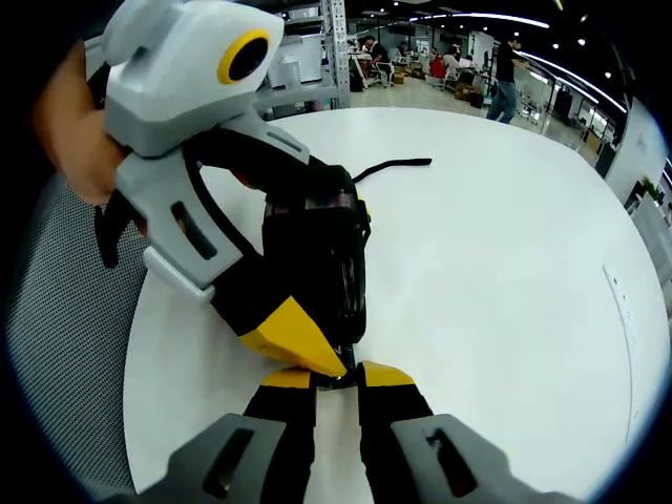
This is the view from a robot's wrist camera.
Question: hey which is further back, the surface at (446, 354) or the surface at (280, 93)
Answer: The surface at (280, 93), it's more distant.

Question: Which is closer: the surface at (492, 214), the surface at (354, 162)?
Answer: The surface at (492, 214) sits closer.

Question: Need to know the nearer one: the surface at (396, 338) or the surface at (419, 160).
Answer: Closer: the surface at (396, 338)

Question: The surface at (396, 338) from the surface at (492, 214), distance, in millimeters?
Answer: It's about 165 mm.

Question: Let me know the depth of the surface at (489, 274). [millimeters]
Answer: I'd say 149 mm.

